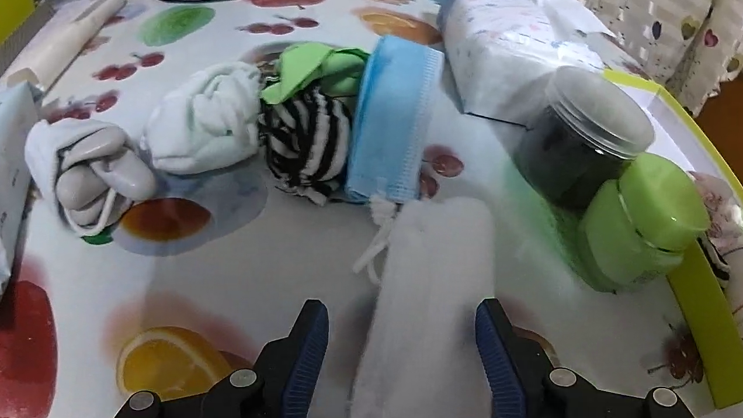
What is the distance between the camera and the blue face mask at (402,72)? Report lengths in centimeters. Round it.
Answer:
Estimated at 16 centimeters.
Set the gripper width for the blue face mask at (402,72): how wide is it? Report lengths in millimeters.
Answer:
Close to 34 millimeters.
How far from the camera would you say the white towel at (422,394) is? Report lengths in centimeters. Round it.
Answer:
Estimated at 12 centimeters.
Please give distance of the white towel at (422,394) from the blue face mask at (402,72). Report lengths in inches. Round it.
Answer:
6 inches or so.
